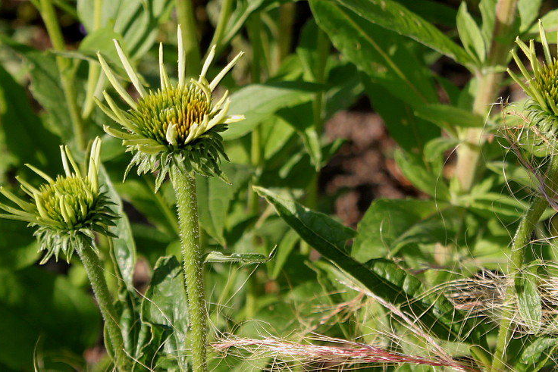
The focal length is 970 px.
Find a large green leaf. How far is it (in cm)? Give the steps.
Position in the image: (362, 273)
Opposite edges: (256, 187), (465, 337)
Size in the image = sqrt((465 - 256)^2 + (337 - 187)^2) = 257 px
Real size ≈ 10.0 cm
Distance from the camera = focal length * real size / size in the image = 970 * 10.0 / 257 = 37.7 cm
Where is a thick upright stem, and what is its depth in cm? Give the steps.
Position in the image: (104, 301)
Opposite edges: (86, 247), (123, 370)
Size in the image = sqrt((123 - 86)^2 + (370 - 247)^2) = 128 px
Real size ≈ 4.8 cm
Distance from the camera = focal length * real size / size in the image = 970 * 4.8 / 128 = 36.4 cm
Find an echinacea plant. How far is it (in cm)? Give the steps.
Position in the image: (70, 224)
Opposite edges: (61, 147), (123, 363)
Size in the image = sqrt((123 - 61)^2 + (363 - 147)^2) = 225 px
Real size ≈ 8.0 cm
Distance from the camera = focal length * real size / size in the image = 970 * 8.0 / 225 = 34.5 cm
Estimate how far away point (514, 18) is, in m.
0.448
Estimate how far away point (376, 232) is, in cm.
44.6
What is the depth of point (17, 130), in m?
0.542
